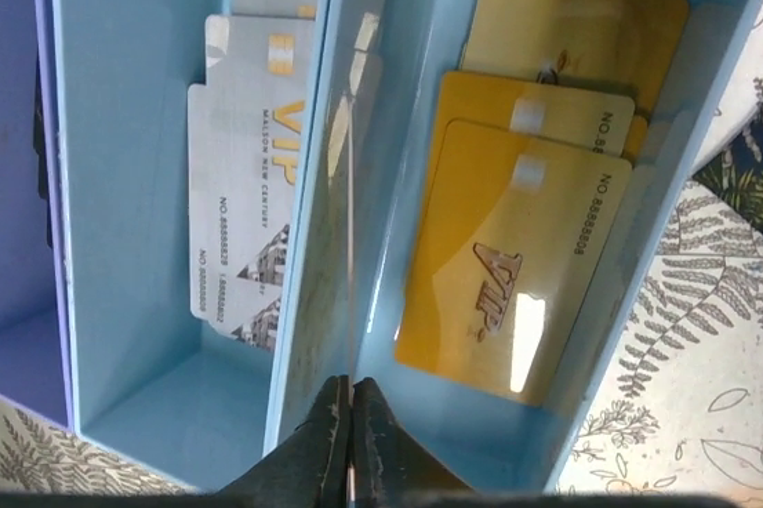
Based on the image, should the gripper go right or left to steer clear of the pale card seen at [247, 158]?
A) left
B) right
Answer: B) right
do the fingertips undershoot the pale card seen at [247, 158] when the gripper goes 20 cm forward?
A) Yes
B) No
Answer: B) No
